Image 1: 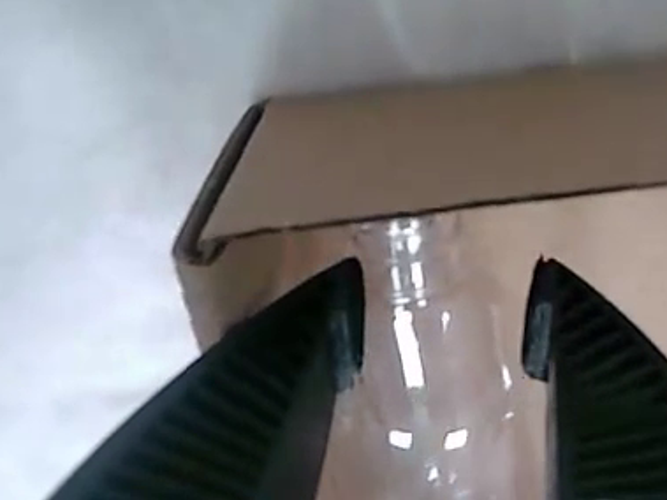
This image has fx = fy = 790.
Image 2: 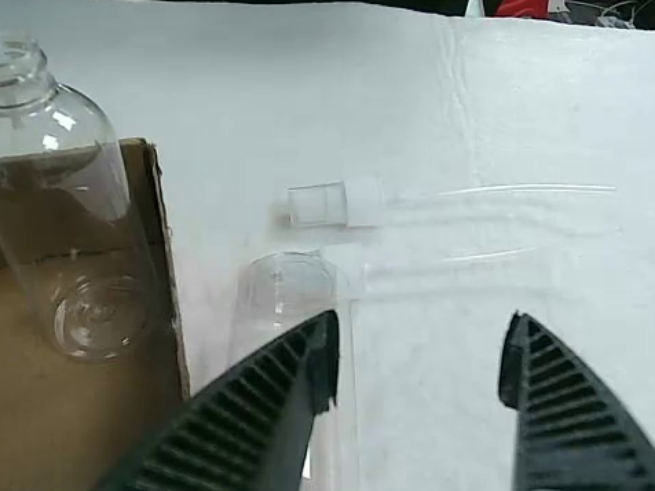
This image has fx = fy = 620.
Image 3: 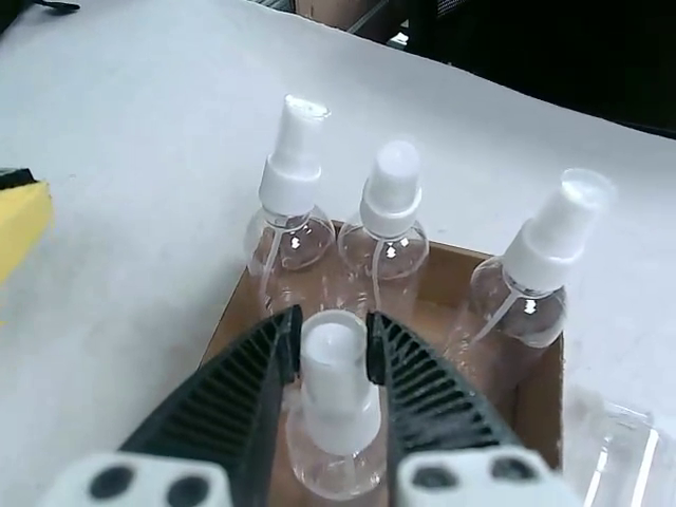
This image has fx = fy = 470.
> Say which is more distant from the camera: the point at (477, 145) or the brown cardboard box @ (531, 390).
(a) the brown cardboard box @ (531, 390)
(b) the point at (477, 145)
b
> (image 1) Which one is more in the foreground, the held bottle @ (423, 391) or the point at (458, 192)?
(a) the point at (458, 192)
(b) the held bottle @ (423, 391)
a
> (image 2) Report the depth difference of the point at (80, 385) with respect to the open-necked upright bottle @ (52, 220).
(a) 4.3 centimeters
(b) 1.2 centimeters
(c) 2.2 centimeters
a
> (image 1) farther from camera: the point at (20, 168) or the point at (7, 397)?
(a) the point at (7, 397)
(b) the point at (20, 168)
a
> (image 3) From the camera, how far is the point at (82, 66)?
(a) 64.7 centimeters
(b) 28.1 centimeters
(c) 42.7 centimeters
c
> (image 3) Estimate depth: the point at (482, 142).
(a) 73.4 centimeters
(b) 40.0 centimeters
b
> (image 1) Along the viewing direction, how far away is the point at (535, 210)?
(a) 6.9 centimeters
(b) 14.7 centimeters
b
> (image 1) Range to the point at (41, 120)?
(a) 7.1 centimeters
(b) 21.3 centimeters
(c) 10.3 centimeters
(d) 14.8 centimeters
d
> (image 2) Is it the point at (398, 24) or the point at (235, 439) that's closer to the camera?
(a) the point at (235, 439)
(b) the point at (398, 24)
a
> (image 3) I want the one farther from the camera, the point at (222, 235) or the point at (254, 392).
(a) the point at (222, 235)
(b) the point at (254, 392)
a
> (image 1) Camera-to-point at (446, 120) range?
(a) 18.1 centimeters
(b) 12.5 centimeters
b
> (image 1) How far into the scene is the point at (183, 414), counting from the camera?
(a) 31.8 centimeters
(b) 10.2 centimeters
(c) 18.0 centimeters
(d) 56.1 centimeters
b
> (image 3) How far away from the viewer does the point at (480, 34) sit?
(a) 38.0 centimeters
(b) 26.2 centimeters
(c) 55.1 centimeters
c
